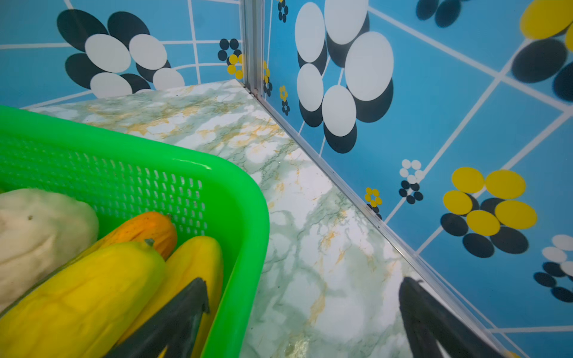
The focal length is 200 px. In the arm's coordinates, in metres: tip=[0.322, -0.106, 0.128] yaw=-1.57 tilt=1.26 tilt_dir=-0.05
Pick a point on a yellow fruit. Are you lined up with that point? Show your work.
Yellow fruit: at (84, 279)
Where the gripper would land if lowered straight down: (276, 336)
Error right in the image ≈ -0.111 m
Error up in the image ≈ 0.005 m
Image right, in the arm's axes = (cos(yaw), sin(yaw)) = (cos(-1.57), sin(-1.57)) = (0.001, -1.000)
Image up, in the arm's axes = (-sin(yaw), cos(yaw)) = (1.000, 0.001)
Move = error right · image right + error up · image up = -0.111 · (0.001, -1.000) + 0.005 · (1.000, 0.001) = (0.005, 0.111) m
Goal = tip + move = (0.322, -0.106) + (0.005, 0.111) = (0.327, 0.005) m
Distance to move = √(0.005² + 0.111²) = 0.111 m
Lined up (within 0.02 m)? 0.111 ≥ 0.02, so no
